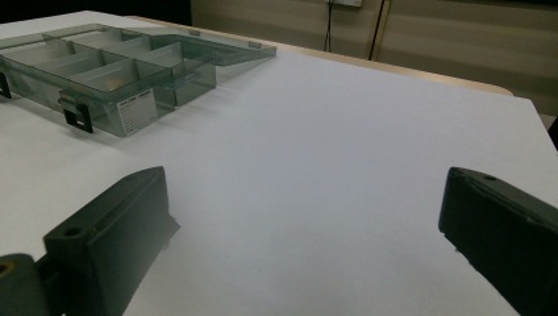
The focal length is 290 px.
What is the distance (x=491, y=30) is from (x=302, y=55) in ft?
4.122

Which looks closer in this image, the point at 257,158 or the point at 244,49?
the point at 257,158

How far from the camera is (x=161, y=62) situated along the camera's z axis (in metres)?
0.295

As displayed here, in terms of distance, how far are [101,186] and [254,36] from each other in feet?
5.209

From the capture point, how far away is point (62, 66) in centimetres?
25.9

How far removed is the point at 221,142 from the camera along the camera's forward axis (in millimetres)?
233

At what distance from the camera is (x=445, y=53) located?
4.356 feet

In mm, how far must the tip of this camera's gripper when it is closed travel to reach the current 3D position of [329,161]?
112

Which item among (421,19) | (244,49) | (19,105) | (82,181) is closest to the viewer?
(82,181)

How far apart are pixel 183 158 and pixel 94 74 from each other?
0.113 m

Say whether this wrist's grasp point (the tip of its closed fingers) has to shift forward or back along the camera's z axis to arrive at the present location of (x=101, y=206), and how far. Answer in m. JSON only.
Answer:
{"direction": "back", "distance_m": 0.050}

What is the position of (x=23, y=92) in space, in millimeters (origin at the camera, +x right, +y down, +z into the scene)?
(-241, -61, 268)

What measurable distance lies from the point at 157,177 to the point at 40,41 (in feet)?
1.181

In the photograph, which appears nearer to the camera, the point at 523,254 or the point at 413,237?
the point at 523,254

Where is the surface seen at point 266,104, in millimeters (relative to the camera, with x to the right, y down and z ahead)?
(-12, -54, 291)

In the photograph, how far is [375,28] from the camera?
1.378m

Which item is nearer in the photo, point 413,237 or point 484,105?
point 413,237

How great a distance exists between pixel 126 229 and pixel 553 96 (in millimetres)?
1758

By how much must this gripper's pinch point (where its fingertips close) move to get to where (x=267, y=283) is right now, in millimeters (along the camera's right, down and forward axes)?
(-14, 55, 27)

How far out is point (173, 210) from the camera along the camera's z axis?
0.174m

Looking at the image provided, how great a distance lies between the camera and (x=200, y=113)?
270 mm

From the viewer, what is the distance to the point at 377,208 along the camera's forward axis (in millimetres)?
182

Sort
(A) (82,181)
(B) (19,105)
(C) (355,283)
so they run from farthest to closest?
(B) (19,105), (A) (82,181), (C) (355,283)

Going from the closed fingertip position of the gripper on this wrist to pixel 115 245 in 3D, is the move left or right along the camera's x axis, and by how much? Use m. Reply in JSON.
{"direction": "left", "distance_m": 0.043}

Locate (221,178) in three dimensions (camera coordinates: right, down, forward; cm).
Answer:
(-3.9, 1.5, 19.9)

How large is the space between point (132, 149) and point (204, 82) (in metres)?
0.112

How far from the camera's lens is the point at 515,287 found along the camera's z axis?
0.232 ft
